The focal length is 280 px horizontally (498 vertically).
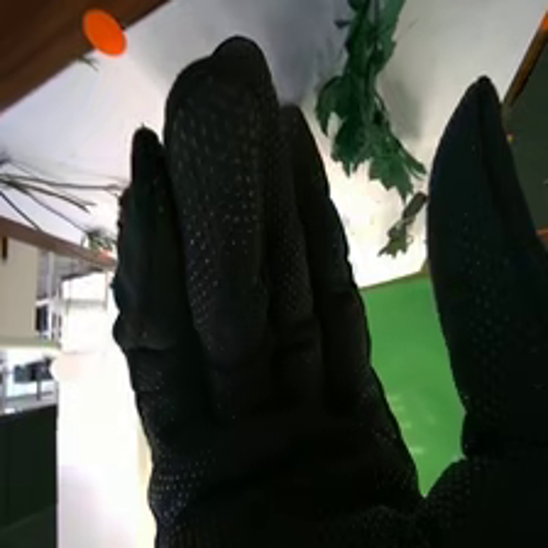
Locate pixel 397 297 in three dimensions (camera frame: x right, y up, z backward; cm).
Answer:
(55.5, -6.5, -126.7)

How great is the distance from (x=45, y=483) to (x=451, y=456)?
143.3 centimetres

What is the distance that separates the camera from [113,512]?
2.803 metres

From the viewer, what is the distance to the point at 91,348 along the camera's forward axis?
2933 millimetres

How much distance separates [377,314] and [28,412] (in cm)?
126.8

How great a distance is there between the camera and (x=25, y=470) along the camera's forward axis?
720 mm

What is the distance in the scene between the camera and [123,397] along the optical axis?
292.0 cm

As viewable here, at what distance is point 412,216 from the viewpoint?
26.0 cm

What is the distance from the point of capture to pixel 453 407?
1.164 metres

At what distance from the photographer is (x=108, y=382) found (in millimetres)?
2966

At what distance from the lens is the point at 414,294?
4.100ft

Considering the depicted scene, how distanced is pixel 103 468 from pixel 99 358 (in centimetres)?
65.5

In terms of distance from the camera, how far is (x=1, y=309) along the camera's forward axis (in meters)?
1.660

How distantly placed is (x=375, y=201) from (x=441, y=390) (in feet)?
3.871

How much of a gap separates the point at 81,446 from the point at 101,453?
26.2cm

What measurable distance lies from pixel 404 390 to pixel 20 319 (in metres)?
2.271

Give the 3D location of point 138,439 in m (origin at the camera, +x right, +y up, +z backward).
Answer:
(-1.432, -0.972, -2.841)

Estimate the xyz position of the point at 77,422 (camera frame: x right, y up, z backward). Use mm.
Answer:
(-2193, -926, -3009)
